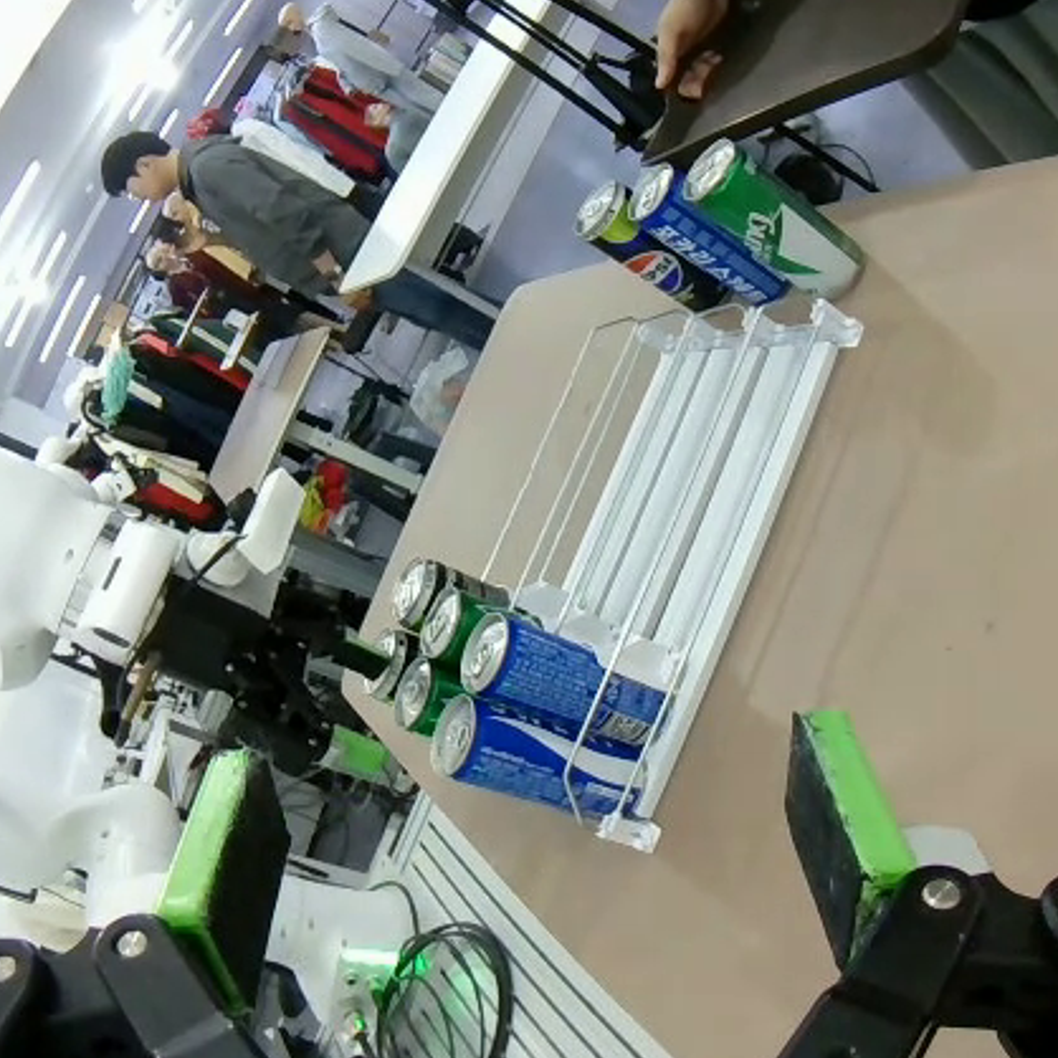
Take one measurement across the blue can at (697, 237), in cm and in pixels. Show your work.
Real span ≈ 13.5 cm
Endpoints: (638, 180), (763, 302)
Apparent span = √((763 - 638)² + (302 - 180)²) = 175 px
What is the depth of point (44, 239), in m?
3.898
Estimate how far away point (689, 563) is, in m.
0.646
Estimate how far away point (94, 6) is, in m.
3.547
